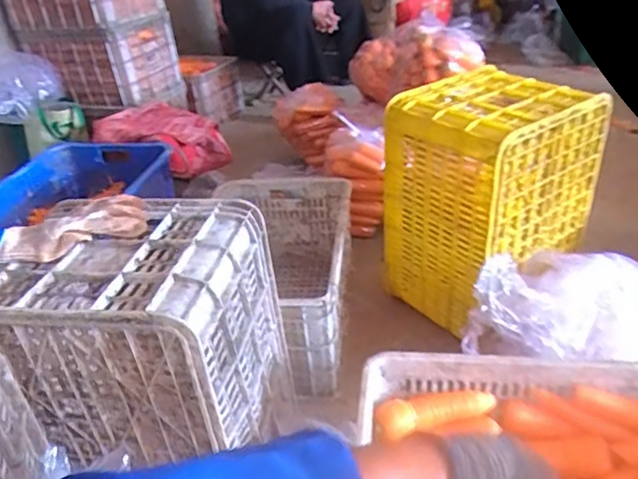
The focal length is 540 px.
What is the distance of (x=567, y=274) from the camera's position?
1028 millimetres

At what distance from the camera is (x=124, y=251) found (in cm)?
73.4

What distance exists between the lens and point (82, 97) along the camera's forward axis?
81.29 inches

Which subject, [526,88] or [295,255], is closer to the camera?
[526,88]

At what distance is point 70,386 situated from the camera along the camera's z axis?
2.194ft

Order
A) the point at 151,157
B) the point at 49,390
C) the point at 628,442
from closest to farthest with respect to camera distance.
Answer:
the point at 49,390
the point at 628,442
the point at 151,157

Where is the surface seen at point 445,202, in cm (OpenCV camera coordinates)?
(26.0, -7.6, 110.6)

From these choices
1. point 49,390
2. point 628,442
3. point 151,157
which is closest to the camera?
point 49,390

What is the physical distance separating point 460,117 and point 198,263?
62.1cm

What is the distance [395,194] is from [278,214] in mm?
371

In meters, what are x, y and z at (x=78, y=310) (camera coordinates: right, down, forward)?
(-0.269, 0.080, 0.604)

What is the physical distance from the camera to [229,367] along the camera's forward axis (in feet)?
2.28

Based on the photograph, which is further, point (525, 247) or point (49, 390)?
point (525, 247)

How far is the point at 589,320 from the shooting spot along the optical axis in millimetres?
973

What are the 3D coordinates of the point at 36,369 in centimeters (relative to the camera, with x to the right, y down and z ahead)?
(-34.4, 15.8, 65.7)

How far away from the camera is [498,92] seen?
45.01 inches

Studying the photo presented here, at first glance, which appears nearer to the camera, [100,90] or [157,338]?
[157,338]

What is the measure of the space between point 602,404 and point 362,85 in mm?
1307

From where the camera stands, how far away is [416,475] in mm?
356

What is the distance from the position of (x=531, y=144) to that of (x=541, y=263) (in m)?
0.26

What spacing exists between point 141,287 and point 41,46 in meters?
1.49

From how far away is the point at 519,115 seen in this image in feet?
3.37

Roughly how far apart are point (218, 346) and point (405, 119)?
2.183ft
